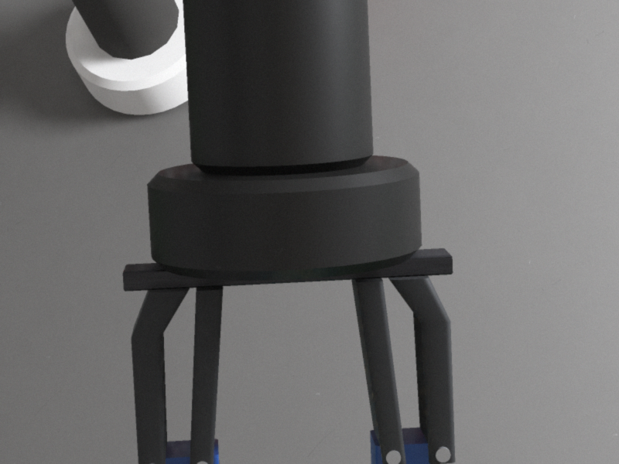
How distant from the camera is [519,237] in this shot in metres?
0.903

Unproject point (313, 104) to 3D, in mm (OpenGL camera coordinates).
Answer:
(1, 36, -481)

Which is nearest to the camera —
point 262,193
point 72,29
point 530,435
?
point 262,193

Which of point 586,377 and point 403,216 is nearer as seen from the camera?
point 403,216

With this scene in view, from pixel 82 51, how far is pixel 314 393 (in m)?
0.247

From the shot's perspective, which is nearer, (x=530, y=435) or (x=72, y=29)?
(x=530, y=435)

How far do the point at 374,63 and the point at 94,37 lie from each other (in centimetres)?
16.0

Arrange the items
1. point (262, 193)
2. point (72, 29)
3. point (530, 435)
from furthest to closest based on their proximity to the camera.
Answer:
point (72, 29), point (530, 435), point (262, 193)

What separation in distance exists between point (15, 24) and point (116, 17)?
13.4 centimetres

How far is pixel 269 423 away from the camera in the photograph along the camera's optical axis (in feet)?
2.904

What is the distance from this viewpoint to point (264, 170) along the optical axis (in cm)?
48.4

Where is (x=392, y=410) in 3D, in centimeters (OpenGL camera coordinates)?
(2.5, -5.3, -50.8)

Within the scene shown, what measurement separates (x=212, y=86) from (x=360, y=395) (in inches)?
16.50

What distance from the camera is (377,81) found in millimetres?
966

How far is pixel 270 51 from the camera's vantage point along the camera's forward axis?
477 mm

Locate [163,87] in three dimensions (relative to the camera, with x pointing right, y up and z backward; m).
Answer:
(-0.083, 0.082, -0.964)

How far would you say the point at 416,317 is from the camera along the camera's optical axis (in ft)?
1.699

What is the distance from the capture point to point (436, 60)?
0.964m

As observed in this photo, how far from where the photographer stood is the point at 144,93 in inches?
37.96

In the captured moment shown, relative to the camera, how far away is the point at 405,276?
20.01 inches

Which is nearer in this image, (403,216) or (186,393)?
(403,216)

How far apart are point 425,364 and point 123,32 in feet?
1.575

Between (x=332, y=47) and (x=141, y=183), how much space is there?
19.60 inches
